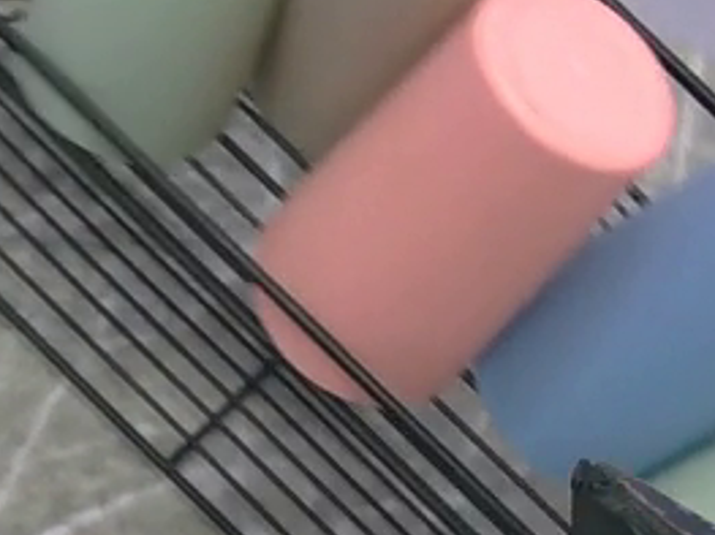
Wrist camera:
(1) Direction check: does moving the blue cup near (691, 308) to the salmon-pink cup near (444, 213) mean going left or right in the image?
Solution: left
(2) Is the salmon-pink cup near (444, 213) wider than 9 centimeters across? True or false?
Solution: false
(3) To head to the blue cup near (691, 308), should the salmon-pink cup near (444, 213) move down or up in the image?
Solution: down
